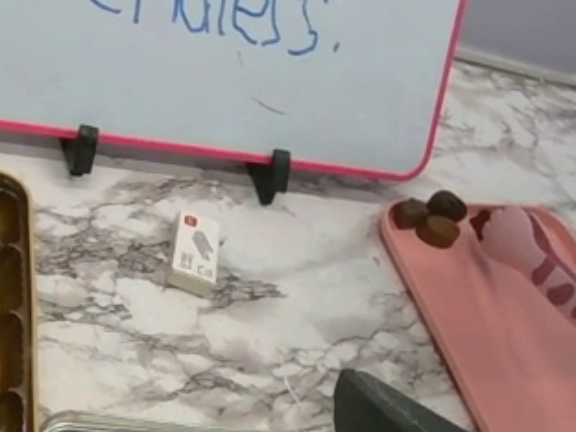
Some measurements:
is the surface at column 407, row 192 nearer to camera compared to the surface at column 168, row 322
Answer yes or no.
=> no
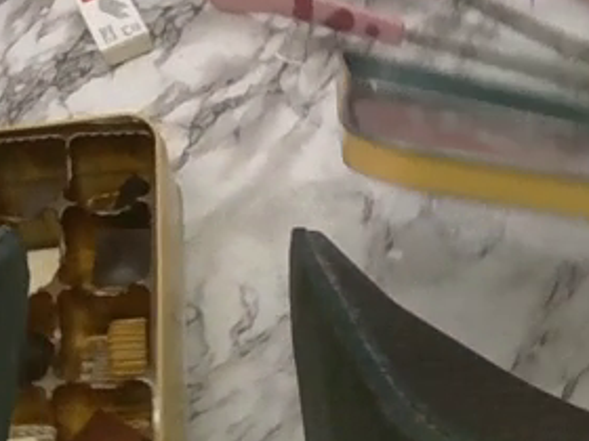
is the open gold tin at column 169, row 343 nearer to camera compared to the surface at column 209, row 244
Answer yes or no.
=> yes
